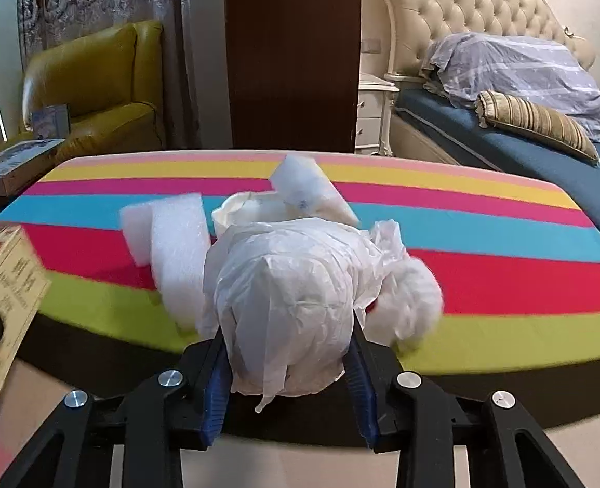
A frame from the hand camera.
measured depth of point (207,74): 129 centimeters.
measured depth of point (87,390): 14 centimeters.
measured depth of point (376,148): 157 centimeters.
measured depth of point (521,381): 14 centimeters.
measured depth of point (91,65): 105 centimeters.
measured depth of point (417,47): 146 centimeters.
